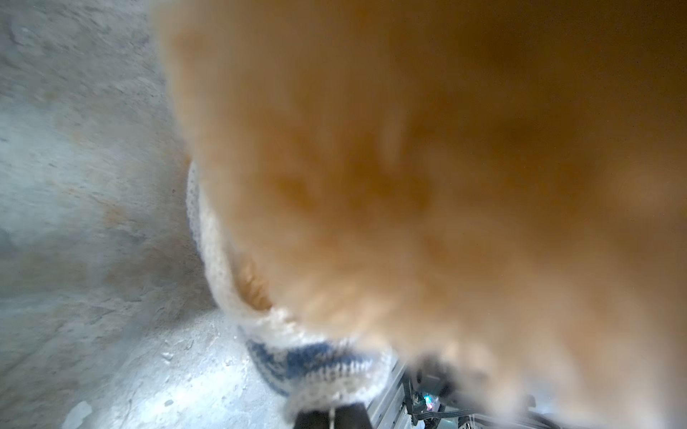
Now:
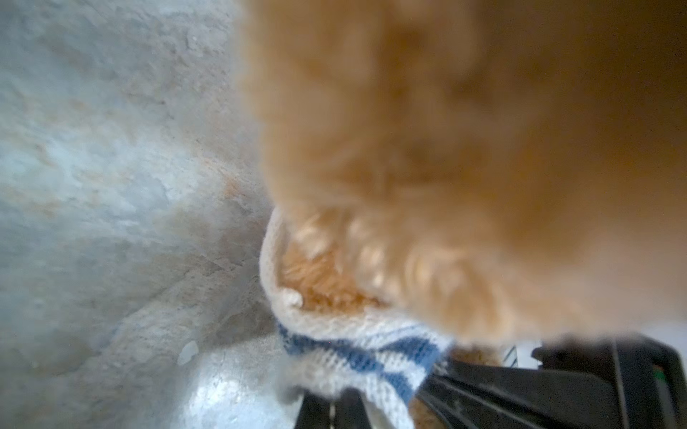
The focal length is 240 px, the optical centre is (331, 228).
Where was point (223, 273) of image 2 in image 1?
[114, 315]
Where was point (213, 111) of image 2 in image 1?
[72, 124]
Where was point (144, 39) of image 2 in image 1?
out of view
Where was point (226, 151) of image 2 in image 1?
[99, 172]
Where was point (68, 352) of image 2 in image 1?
out of view
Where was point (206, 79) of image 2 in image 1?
[54, 84]
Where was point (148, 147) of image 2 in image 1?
out of view
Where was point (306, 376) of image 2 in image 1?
moved
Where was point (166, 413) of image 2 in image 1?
out of view
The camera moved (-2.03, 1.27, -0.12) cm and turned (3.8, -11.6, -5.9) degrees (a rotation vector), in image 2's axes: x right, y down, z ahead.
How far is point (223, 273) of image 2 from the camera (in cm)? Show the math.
Match in image 1: (114, 315)
Lens distortion: small
Corrected for the turn = (114, 315) rotated by (-3.8, 11.6, 5.9) degrees = (179, 302)
Parallax in x = 179 - 223 = -44 px
Pixels from centre = 179 - 331 = -152 px
Depth = (focal length * move right - pixels from centre * move ahead) / parallax = (240 * (-2.03) - (-152) * (-0.12)) / (-44) = (-487.2 - 18.24) / (-44) = -505.44 / (-44) = 11.5 cm
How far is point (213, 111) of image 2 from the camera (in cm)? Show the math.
Match in image 1: (72, 124)
Lens distortion: small
Corrected for the turn = (72, 124) rotated by (-3.8, 11.6, 5.9) degrees = (172, 138)
Parallax in x = 172 - 213 = -41 px
Pixels from centre = 172 - 331 = -159 px
Depth = (focal length * move right - pixels from centre * move ahead) / parallax = (240 * (-2.03) - (-159) * (-0.12)) / (-41) = (-487.2 - 19.08) / (-41) = -506.28 / (-41) = 12.3 cm
